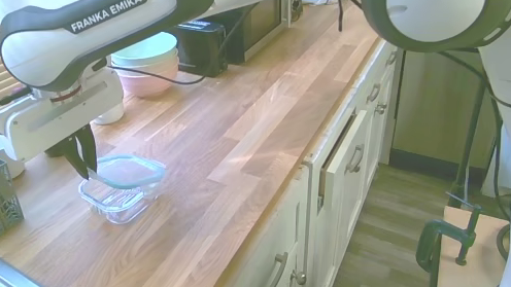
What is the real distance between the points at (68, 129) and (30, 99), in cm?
7.6
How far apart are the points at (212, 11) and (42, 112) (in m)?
0.32
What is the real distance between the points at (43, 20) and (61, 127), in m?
0.24
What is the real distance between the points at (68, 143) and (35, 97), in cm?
9.7
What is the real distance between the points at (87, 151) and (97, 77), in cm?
12.9
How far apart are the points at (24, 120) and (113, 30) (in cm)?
24.9
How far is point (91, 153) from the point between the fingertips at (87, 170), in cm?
3.6
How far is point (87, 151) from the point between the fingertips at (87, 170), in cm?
4.2
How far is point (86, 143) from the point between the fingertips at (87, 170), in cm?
5.7
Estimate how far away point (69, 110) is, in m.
0.61
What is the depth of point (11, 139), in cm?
55.2
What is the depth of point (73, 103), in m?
0.62
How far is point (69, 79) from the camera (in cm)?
44.2
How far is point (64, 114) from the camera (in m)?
0.61
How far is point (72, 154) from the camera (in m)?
0.65
